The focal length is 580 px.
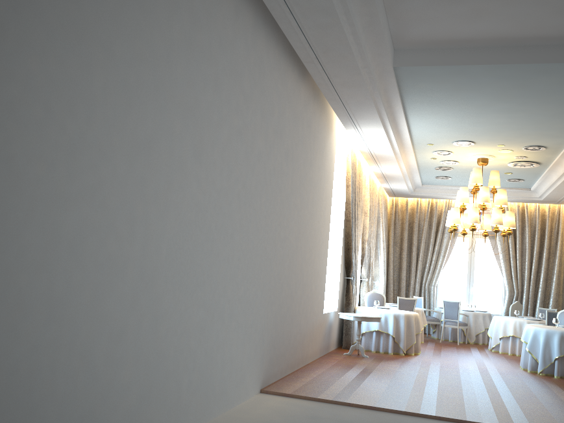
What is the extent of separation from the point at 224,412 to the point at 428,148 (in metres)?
8.22

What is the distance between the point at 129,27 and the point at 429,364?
8619mm

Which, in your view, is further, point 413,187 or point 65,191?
point 413,187

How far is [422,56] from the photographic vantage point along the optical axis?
774 centimetres

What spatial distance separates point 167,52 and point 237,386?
3.62 meters

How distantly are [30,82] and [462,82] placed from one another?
21.7 ft

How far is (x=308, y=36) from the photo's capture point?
6415mm

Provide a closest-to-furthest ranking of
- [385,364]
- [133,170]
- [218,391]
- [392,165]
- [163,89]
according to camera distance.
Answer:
[133,170] → [163,89] → [218,391] → [385,364] → [392,165]

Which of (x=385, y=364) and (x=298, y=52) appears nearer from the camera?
(x=298, y=52)

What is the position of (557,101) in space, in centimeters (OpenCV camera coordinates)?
(412, -165, 868)

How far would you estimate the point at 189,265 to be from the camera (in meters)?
4.85

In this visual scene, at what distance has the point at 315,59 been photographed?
709 cm

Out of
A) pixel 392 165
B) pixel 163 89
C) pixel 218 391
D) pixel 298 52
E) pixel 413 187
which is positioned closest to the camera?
pixel 163 89

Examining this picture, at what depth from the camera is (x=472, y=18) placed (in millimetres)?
6764

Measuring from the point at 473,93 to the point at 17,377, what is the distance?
7.55m

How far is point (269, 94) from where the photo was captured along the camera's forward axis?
21.9ft

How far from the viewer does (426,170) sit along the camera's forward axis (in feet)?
48.0

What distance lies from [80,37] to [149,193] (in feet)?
4.06

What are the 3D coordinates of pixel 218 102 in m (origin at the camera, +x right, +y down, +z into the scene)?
(-0.58, -1.00, 5.27)

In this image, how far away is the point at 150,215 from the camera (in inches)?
165

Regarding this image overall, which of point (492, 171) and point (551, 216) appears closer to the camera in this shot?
point (492, 171)

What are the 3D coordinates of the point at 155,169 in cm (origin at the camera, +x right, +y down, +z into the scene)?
(-93, -31, 422)

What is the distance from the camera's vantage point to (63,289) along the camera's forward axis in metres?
3.27
